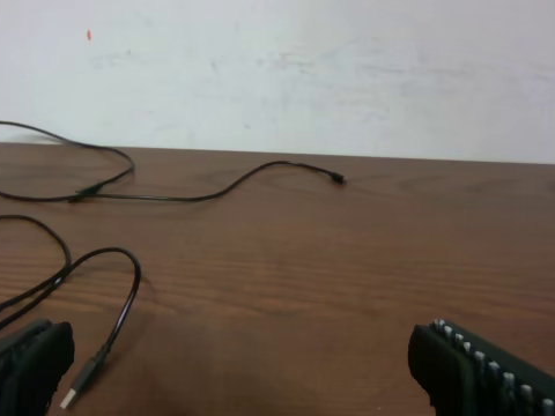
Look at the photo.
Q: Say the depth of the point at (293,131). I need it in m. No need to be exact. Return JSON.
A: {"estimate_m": 0.61}
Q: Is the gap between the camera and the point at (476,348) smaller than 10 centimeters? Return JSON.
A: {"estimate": true}
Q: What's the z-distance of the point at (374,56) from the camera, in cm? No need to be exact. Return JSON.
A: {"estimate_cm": 57}
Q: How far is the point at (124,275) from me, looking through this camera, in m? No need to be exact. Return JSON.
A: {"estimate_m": 0.34}
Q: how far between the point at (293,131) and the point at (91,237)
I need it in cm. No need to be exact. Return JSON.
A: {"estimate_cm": 35}
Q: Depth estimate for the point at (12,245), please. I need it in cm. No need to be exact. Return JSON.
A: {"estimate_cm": 36}
